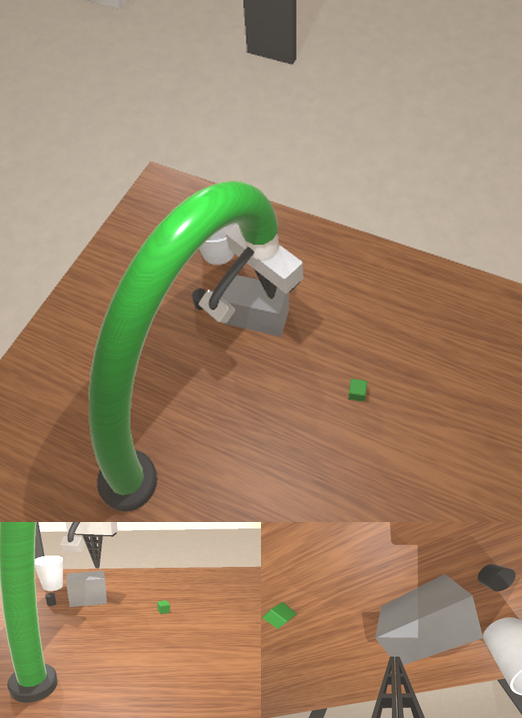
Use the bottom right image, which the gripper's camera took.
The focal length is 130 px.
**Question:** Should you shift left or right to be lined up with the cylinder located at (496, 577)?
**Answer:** I'm going with right.

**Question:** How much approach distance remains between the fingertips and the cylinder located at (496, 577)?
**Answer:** Around 7.1 centimeters to go.

